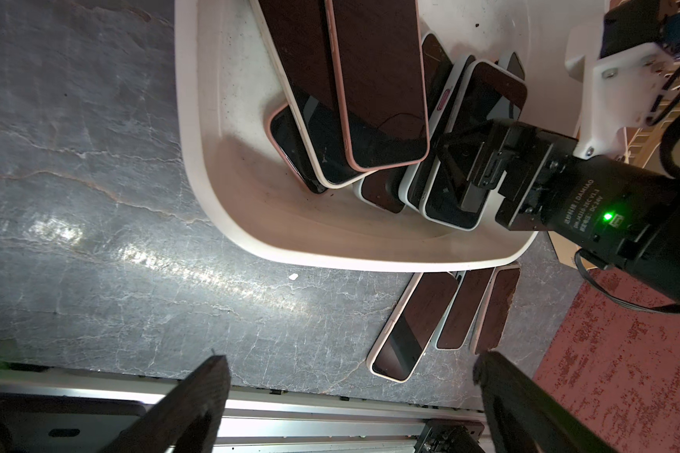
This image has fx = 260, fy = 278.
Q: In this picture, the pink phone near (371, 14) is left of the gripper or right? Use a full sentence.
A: To bring the tool in line with the pink phone near (371, 14), nudge it right.
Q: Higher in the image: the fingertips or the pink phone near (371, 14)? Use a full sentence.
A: In the image, the pink phone near (371, 14) appears higher than the fingertips.
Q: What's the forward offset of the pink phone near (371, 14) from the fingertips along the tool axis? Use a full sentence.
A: The approach-axis offset between the TCP and the pink phone near (371, 14) is 0.165 meters.
